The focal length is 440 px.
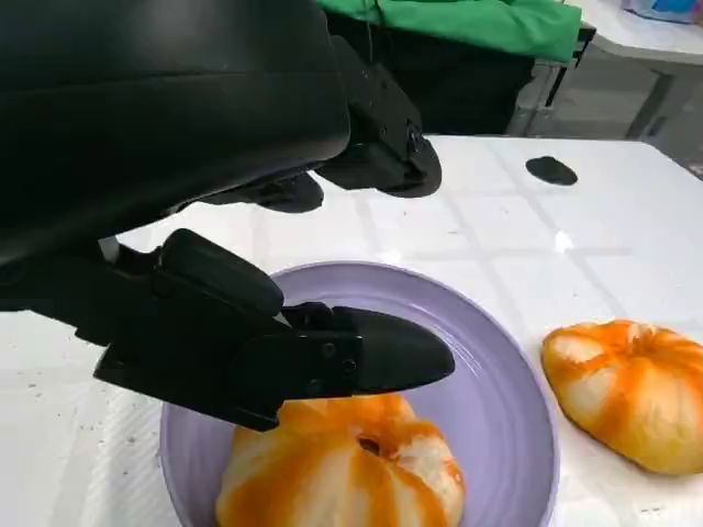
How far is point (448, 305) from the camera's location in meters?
0.283

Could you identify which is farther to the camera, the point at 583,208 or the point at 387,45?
the point at 387,45

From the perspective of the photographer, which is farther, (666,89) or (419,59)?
(666,89)

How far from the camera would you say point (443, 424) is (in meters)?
0.239

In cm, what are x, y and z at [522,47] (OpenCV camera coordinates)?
(25.1, -33.2, 65.2)

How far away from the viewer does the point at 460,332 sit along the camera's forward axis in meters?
0.276

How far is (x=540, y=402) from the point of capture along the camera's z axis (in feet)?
0.750

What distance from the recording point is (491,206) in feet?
1.367

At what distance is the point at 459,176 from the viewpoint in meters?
0.454

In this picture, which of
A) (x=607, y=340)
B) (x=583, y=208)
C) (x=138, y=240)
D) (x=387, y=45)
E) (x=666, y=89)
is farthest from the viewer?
(x=666, y=89)

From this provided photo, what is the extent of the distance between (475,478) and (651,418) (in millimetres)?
93

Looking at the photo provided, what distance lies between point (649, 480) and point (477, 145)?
38.2 centimetres

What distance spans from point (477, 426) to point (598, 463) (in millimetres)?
68

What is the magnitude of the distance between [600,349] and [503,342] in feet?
0.182

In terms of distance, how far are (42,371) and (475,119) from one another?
0.681 metres

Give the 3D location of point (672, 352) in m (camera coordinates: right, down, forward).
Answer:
(0.182, 0.051, 0.247)

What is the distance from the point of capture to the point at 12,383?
0.233 metres

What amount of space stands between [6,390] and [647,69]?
1.065m

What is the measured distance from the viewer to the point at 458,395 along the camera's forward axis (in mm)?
253

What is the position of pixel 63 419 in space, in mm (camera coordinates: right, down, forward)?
(-153, 81, 222)

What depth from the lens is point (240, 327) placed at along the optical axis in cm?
9.3

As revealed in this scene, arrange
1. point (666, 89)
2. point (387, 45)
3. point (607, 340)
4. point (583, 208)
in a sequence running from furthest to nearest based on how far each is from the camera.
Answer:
point (666, 89) > point (387, 45) > point (583, 208) > point (607, 340)

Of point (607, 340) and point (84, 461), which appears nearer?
point (84, 461)
